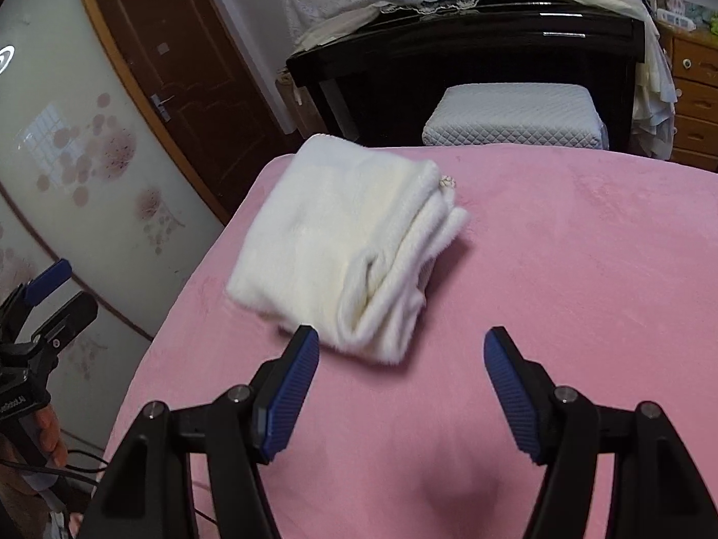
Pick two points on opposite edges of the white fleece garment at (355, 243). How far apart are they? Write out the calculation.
Actual size ≈ 26.1 cm
Edge pixels: (265, 201), (428, 278)
Size in the image = √((428 − 265)² + (278 − 201)²) = 180 px
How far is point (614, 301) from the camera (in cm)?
36.0
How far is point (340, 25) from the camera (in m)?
1.09
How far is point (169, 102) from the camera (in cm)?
144.3
